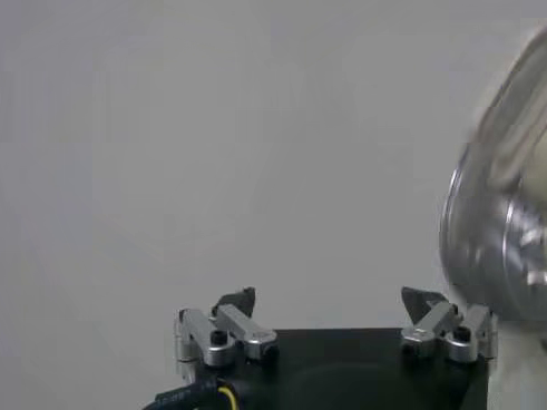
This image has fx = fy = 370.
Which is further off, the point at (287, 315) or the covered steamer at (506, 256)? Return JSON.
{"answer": "point at (287, 315)"}

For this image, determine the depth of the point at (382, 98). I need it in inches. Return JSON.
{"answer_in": 21.0}

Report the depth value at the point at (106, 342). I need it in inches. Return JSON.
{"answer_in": 24.9}

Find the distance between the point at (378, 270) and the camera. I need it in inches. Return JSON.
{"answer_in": 22.8}

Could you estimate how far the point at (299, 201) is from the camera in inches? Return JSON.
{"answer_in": 22.5}

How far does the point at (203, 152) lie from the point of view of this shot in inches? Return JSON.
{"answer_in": 22.4}

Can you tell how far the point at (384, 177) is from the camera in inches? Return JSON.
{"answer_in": 21.8}

